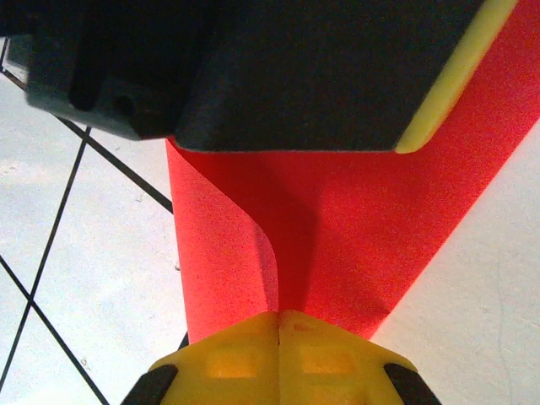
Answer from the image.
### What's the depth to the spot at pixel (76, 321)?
Roughly 164mm from the viewpoint.

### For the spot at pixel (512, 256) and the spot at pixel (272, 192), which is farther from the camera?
My answer is the spot at pixel (272, 192).

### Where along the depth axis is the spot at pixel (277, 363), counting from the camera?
I'd estimate 63mm.

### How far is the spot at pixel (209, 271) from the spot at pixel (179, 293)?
I'd say 25mm.

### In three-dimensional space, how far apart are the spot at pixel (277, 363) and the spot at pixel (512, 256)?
The distance is about 62mm.

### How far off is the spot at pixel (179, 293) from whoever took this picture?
About 131mm from the camera.

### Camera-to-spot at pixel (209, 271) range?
It's about 115mm away.

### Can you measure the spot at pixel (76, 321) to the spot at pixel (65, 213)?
Estimated: 54mm.

